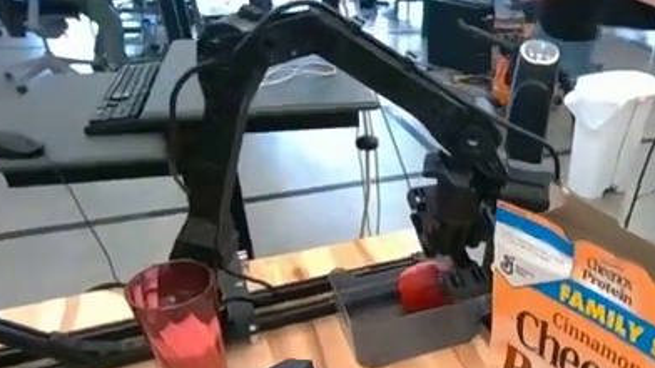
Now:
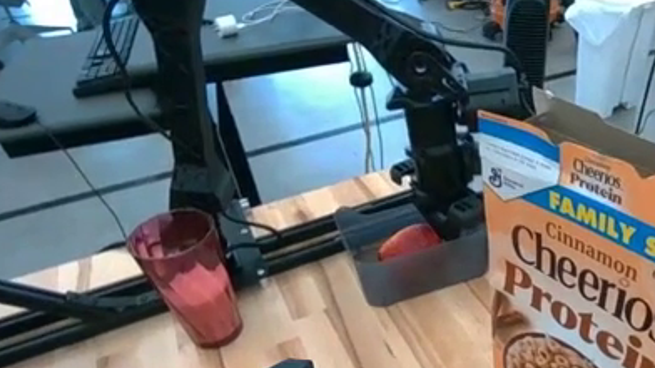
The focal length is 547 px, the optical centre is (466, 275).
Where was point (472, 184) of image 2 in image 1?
[474, 254]
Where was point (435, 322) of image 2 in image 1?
out of view
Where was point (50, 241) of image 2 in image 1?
[30, 269]
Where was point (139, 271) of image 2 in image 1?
[129, 317]
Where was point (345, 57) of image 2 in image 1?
[355, 122]
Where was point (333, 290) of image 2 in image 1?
[323, 351]
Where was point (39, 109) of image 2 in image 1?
[48, 143]
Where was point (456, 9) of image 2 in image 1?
[460, 82]
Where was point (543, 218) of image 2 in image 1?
[551, 308]
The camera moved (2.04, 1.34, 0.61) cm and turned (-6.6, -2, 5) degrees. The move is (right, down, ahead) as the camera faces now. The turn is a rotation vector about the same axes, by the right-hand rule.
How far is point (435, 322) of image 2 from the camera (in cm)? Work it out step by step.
Same point in image 1: out of view, so can't triangulate
Depth by eye ≈ 69.9 cm
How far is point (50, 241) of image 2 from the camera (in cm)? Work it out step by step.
Same point in image 1: (30, 269)
Lens distortion: small
Without the rotation = (30, 269) rotated by (6.6, 2, -5) degrees = (57, 243)
Parallax in x = 57 − 50 = 7 px, too small to triangulate
Depth by eye ≈ 222.7 cm
